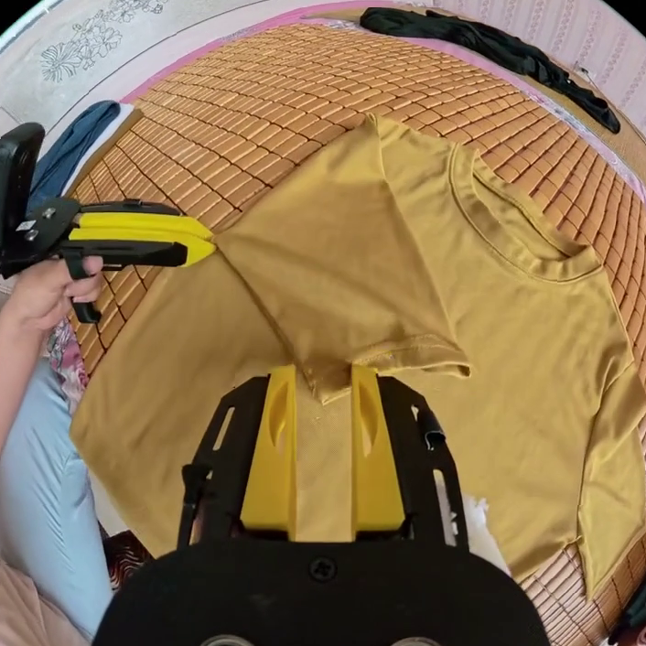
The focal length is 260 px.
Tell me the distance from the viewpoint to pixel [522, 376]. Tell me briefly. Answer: Along the camera's viewing axis, pixel [522, 376] is 158 mm out.
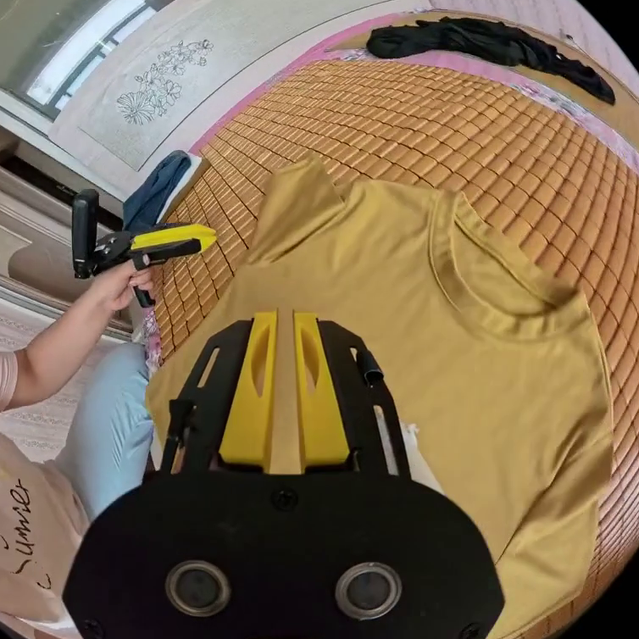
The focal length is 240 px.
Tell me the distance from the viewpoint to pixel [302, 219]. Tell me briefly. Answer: Along the camera's viewing axis, pixel [302, 219] is 290 mm out.
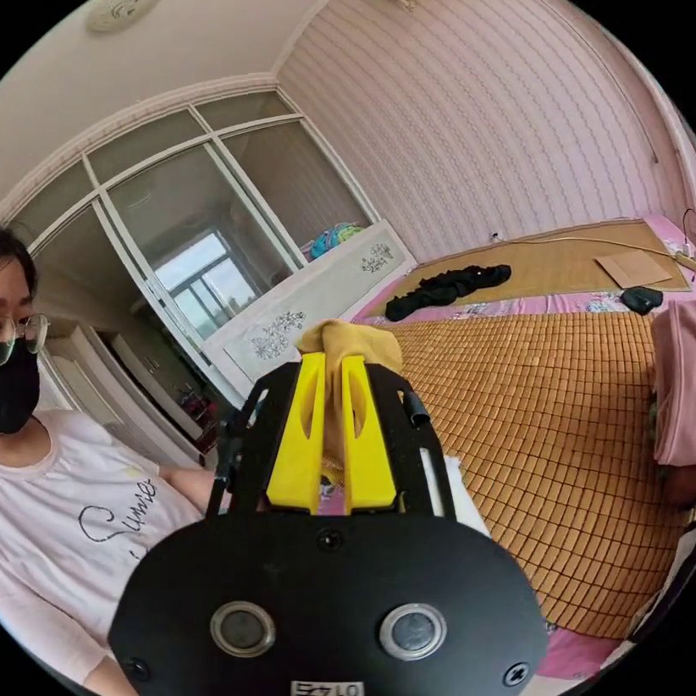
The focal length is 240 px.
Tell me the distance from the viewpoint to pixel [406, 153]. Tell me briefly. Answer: Along the camera's viewing axis, pixel [406, 153] is 1356 mm out.
